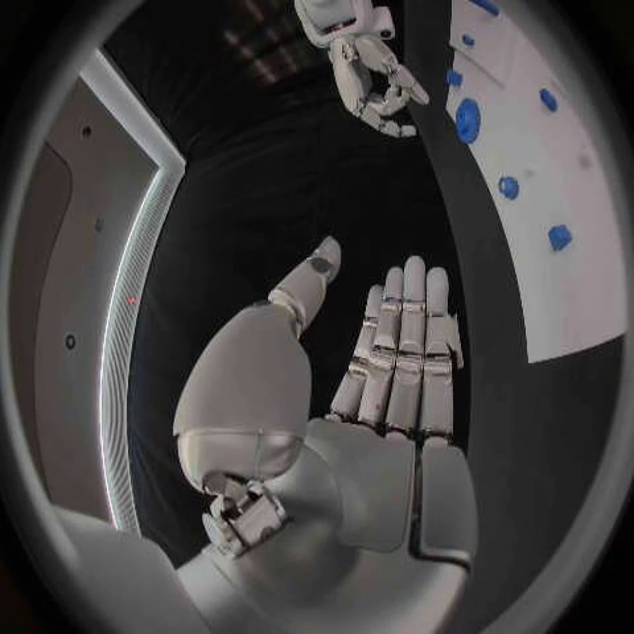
(1) What's the distance to pixel (274,186) from the camera position?
Solution: It's roughly 0.768 m from the lens.
(2) What's the straight distance from pixel (214,148) over to pixel (217,165)?
Solution: approx 0.332 m
(3) Measure the straight-line distance from pixel (274,186) to pixel (169,272).
Solution: The distance is about 0.806 m.
(4) How far into the scene is pixel (188,263), counting from the camera?
Solution: Roughly 0.854 m from the viewpoint.
(5) Estimate the camera's range to pixel (214,148).
Solution: Looks like 1.151 m.
